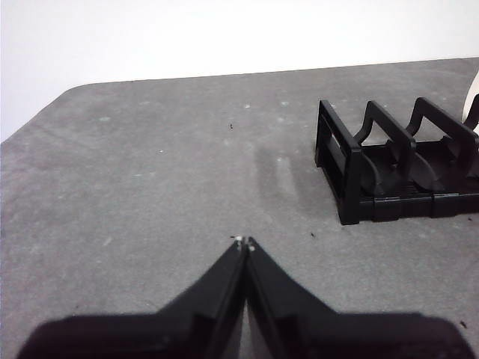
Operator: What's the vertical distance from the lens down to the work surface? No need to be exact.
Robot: roughly 212 mm
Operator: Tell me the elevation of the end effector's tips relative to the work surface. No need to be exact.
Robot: roughly 117 mm
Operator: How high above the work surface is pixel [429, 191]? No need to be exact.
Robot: roughly 19 mm
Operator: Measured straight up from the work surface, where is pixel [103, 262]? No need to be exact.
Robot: roughly 0 mm
